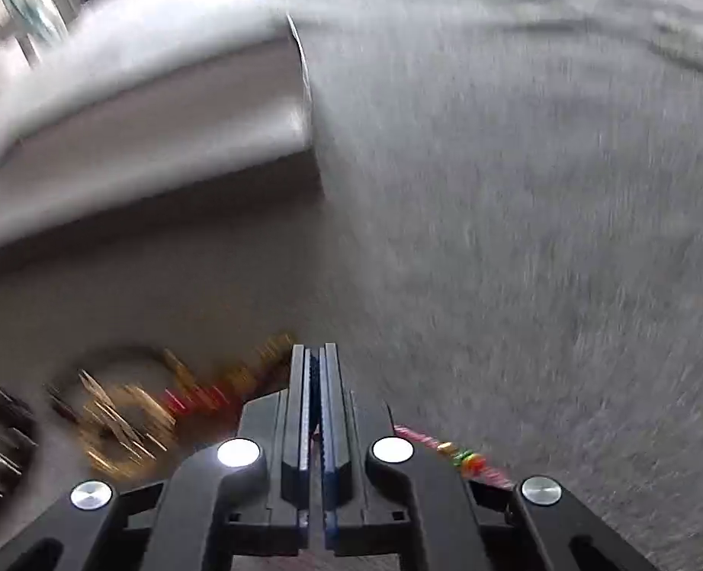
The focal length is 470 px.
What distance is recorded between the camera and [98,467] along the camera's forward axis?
0.517 ft

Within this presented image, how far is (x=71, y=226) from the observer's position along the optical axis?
0.23m

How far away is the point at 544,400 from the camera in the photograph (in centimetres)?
14.7

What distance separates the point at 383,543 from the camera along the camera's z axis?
71mm

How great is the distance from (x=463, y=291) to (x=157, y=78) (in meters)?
0.33

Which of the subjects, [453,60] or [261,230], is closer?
[261,230]

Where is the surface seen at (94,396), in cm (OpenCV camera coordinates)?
(-11.2, 5.1, 18.1)

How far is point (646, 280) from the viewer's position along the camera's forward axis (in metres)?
0.17

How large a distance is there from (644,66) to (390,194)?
22.5 cm

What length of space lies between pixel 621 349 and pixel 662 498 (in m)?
0.06

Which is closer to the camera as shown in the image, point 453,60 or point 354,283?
point 354,283

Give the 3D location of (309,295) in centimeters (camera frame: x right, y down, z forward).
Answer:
(-1.7, 0.4, 19.8)

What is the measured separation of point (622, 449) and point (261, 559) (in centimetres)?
12.1

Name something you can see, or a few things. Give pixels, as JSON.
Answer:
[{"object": "thin pink cord", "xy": [438, 445]}]

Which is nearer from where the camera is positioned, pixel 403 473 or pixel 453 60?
pixel 403 473

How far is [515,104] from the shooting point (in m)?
0.25

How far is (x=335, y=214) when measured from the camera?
0.743 ft

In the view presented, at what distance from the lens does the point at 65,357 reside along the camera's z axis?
0.20m
